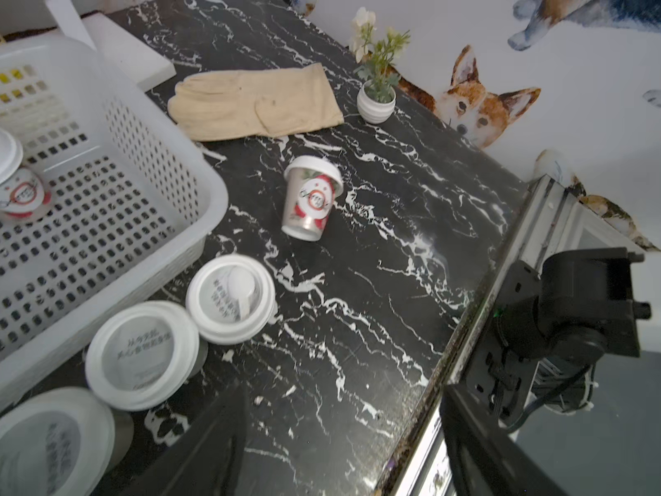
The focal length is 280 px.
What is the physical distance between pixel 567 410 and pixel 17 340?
22.28 inches

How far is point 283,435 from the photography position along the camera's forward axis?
0.882 feet

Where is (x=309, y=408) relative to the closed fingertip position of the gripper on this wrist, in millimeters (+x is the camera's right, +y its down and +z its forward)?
(-26, 101, 185)

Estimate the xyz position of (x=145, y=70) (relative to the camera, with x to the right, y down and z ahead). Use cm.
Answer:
(-25.7, -23.3, 39.8)

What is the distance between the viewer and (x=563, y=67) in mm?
380

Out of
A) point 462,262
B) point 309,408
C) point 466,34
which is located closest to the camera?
point 309,408

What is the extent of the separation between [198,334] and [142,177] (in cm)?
21.3

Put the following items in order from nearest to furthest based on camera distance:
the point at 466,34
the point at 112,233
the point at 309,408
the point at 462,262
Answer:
the point at 309,408
the point at 112,233
the point at 462,262
the point at 466,34

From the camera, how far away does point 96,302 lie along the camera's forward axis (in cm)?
19.6

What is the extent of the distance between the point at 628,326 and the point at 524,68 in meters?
0.387

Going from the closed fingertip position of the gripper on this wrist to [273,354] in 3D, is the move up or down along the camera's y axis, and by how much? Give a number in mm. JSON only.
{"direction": "down", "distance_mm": 55}

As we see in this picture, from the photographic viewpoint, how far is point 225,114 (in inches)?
15.55

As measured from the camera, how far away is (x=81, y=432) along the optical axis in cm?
19.3

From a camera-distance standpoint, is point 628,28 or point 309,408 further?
point 628,28

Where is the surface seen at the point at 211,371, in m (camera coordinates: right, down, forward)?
(-0.115, 0.113, 0.281)

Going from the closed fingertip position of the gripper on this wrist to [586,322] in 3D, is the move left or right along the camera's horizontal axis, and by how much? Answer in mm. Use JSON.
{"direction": "right", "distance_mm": 219}

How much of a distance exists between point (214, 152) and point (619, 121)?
0.578m

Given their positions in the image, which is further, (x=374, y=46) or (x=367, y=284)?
(x=374, y=46)

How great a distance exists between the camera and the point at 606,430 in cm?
31.1

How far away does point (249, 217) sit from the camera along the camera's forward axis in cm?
35.3

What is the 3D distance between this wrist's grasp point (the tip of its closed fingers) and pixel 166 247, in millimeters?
183

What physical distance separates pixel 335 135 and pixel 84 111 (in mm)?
303

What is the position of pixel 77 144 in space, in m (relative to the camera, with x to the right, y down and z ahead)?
(-0.288, -0.111, 0.331)

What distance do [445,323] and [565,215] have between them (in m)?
0.311

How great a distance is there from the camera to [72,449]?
0.624 ft

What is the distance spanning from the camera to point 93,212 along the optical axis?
1.051 feet
